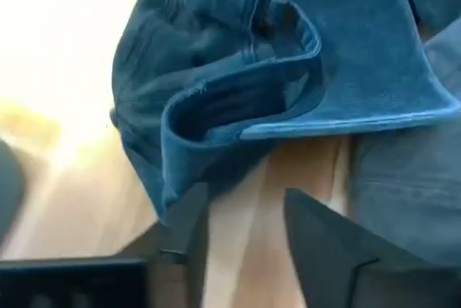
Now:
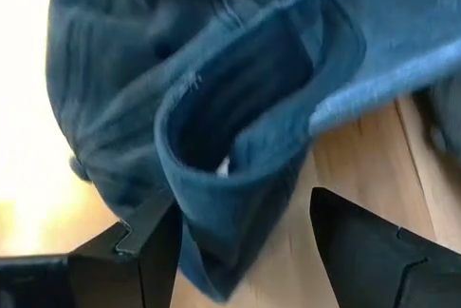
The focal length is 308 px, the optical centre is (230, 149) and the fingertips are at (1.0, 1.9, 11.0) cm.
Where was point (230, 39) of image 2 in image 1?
[232, 71]
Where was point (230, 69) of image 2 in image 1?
[225, 91]
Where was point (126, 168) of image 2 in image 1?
[143, 127]
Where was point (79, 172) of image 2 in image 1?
[113, 119]
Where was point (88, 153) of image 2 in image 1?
[123, 110]
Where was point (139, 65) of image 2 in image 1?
[178, 64]
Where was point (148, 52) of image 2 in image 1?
[186, 58]
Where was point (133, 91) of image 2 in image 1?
[165, 81]
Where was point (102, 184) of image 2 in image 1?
[125, 133]
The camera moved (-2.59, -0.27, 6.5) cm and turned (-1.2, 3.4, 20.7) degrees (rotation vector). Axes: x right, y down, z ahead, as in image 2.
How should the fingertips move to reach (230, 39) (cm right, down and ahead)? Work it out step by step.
Match in image 1: (232, 71)
Lens distortion: small
Without the rotation = (232, 71) rotated by (1.2, -3.4, -20.7) degrees = (185, 72)
Disparity in x = 185 - 230 = -45 px
Pixels from centre = 185 - 230 = -45 px
Depth = (focal length * move right - pixels from centre * move ahead) / disparity = (308 * (-2.59) - (-45) * 6.5) / (-45) = (-797.72 - (-292.5)) / (-45) = -505.22 / (-45) = 11.2 cm
Right of the camera = (x - centre x) * depth / focal length = (230 - 230) * 11.2 / 308 = 0.0 cm
Down from the camera = (y - centre y) * depth / focal length = (39 - 149) * 11.2 / 308 = -4.0 cm
From the fingertips = (right, down, depth) - fingertips = (0.0, -4.0, 11.2) - (1.0, 1.9, 11.0) = (-1.0, -5.9, 0.2) cm
Between the fingers? no
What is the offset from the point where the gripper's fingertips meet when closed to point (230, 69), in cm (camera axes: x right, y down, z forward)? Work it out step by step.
Match in image 1: (225, 91)
Lens distortion: small
Without the rotation = (225, 91) rotated by (1.2, -3.4, -20.7) degrees = (185, 93)
Disparity in x = 185 - 230 = -45 px
Pixels from centre = 185 - 230 = -45 px
Depth = (focal length * move right - pixels from centre * move ahead) / disparity = (308 * (-2.59) - (-45) * 6.5) / (-45) = (-797.72 - (-292.5)) / (-45) = -505.22 / (-45) = 11.2 cm
Right of the camera = (x - centre x) * depth / focal length = (230 - 230) * 11.2 / 308 = 0.0 cm
Down from the camera = (y - centre y) * depth / focal length = (69 - 149) * 11.2 / 308 = -2.9 cm
From the fingertips = (right, down, depth) - fingertips = (0.0, -2.9, 11.2) - (1.0, 1.9, 11.0) = (-1.0, -4.8, 0.2) cm
Between the fingers? no
